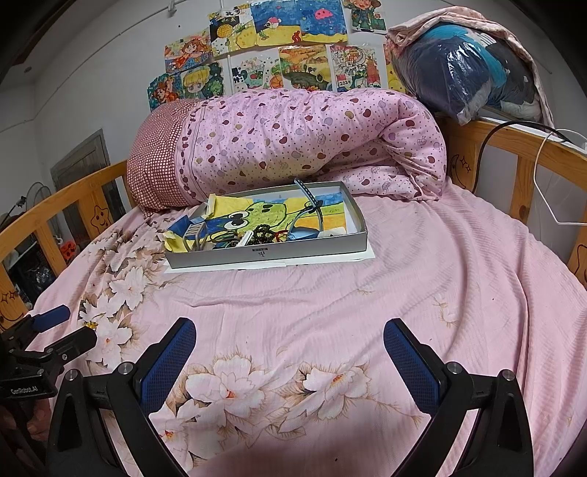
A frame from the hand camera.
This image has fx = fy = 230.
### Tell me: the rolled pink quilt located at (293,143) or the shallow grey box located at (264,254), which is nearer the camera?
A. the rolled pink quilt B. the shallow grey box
B. the shallow grey box

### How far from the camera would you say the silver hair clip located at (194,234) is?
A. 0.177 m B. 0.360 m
B. 0.360 m

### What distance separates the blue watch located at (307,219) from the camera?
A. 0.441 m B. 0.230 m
A. 0.441 m

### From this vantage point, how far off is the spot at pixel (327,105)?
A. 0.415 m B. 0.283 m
A. 0.415 m

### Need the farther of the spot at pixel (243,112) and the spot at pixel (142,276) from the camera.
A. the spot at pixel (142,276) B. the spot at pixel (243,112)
B. the spot at pixel (243,112)

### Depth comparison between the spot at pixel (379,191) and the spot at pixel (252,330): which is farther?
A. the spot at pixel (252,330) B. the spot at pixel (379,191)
B. the spot at pixel (379,191)

